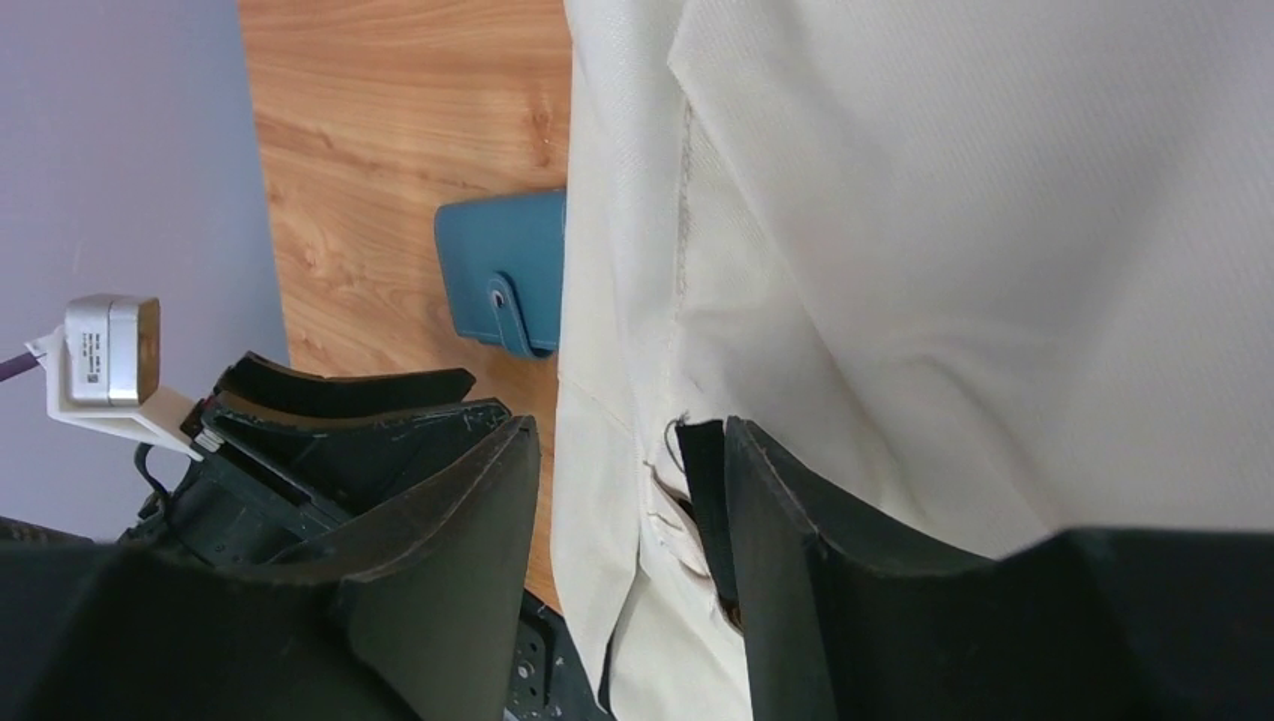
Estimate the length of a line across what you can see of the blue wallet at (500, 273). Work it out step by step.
Actual size ≈ 7.4 cm
Endpoints: (500, 199), (500, 344)
Size in pixels = 344 − 199 = 145 px
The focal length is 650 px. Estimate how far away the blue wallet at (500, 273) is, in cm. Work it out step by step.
Depth = focal length × actual size / size in pixels = 650 × 7.4 / 145 = 33.2 cm
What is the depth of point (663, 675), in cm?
28.2
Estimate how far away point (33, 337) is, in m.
0.47
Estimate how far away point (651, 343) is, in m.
0.18
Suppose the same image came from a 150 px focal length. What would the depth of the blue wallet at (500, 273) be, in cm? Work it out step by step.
Depth = focal length × actual size / size in pixels = 150 × 7.4 / 145 = 7.7 cm
